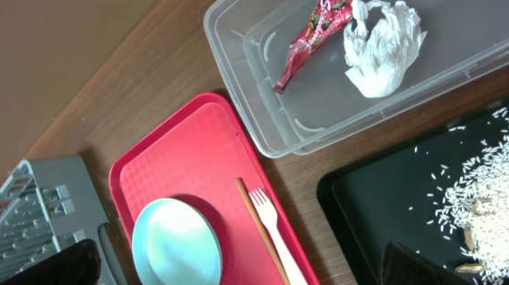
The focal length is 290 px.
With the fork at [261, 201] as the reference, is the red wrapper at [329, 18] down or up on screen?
up

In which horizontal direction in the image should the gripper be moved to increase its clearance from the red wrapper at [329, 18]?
left

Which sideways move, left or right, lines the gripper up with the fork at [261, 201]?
right

